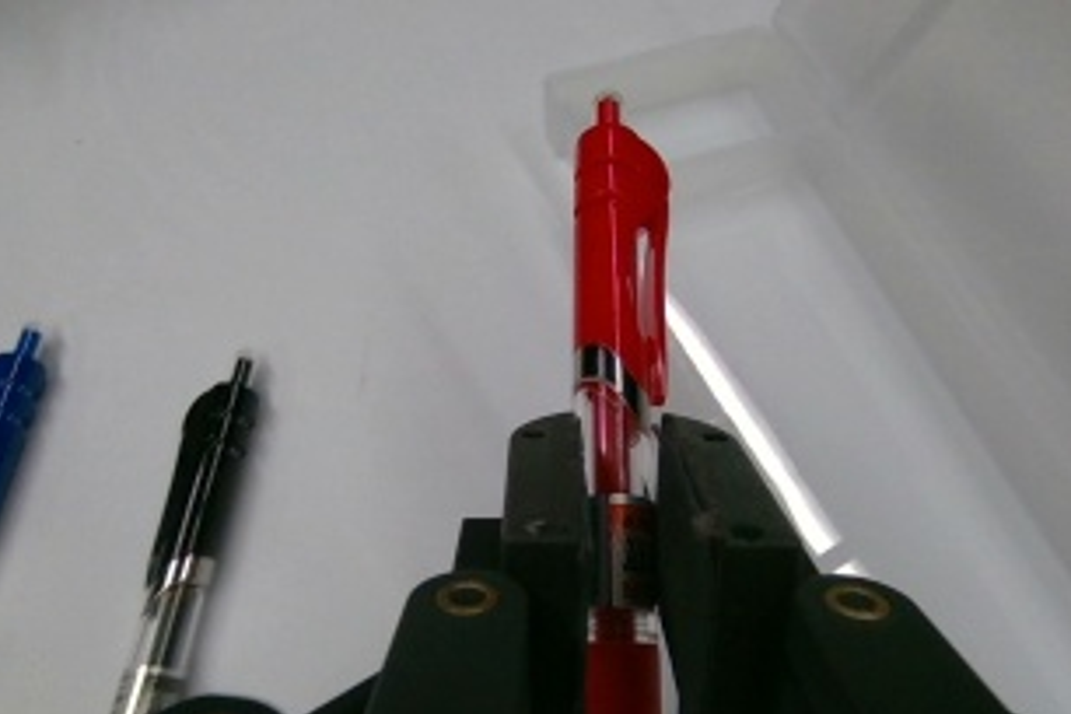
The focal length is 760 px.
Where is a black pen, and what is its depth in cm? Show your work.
Pixel: (218, 414)
Endpoints: (153, 556), (210, 571)
Size in the image = sqrt((210 - 153)^2 + (571 - 556)^2) = 59 px
Actual size ≈ 1.3 cm
Depth = focal length * actual size / size in the image = 760 * 1.3 / 59 = 16.7 cm
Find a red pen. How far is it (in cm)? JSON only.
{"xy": [621, 183], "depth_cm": 12.1}
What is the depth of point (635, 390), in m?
0.10
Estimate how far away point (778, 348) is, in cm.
19.9
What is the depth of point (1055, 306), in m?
0.20
